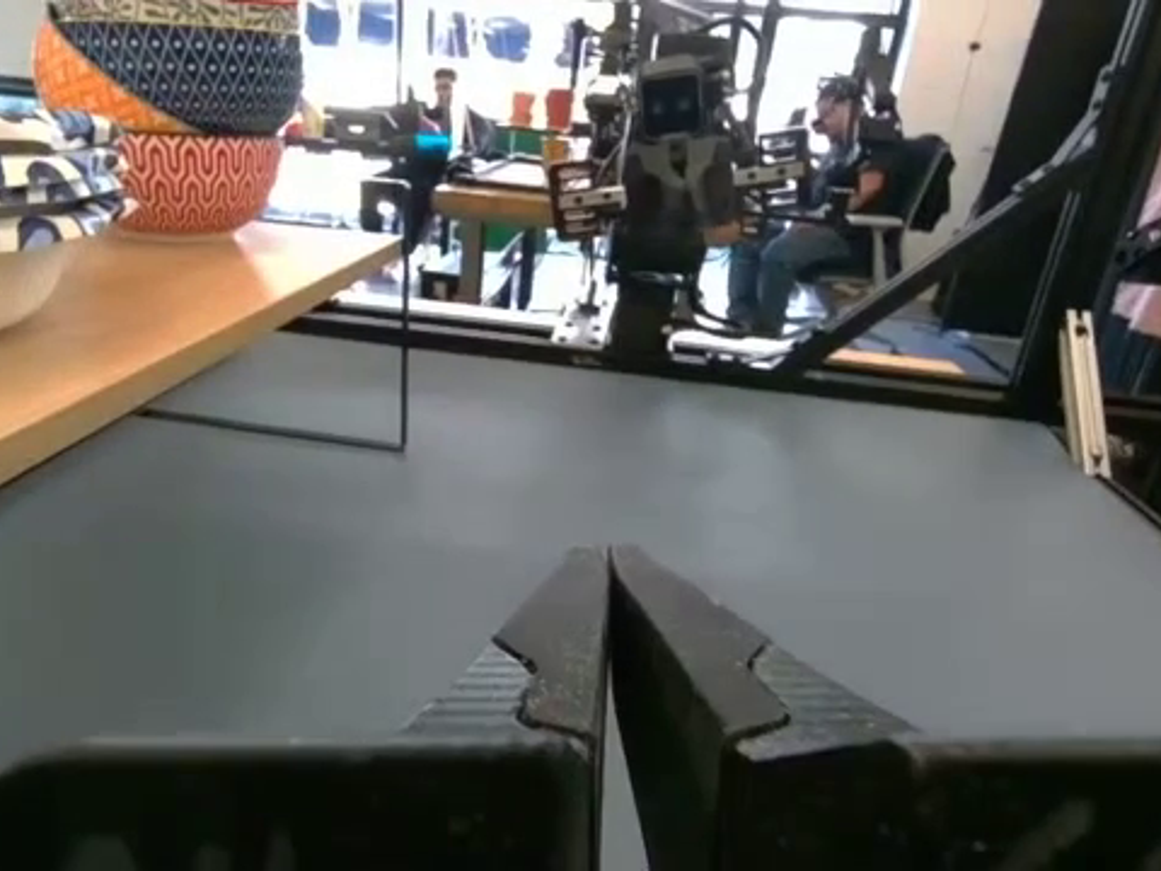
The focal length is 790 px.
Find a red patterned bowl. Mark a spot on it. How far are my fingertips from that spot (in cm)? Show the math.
Where the fingertips would meet: at (604, 580), depth ≈ 11.0 cm
Red patterned bowl: at (199, 180), depth ≈ 40.0 cm
Ahead = object depth - fingertip depth = 40.0 - 11.0 = 29.0 cm
Right of the fingertips ≈ -18.1 cm
Down from the fingertips ≈ -15.4 cm
Distance = √(ahead² + right² + down²) = √(29.0² + (-18.1)² + (-15.4)²) = 37.5 cm
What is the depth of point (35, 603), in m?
0.373
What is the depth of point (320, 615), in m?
0.380
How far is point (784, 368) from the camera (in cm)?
74.6
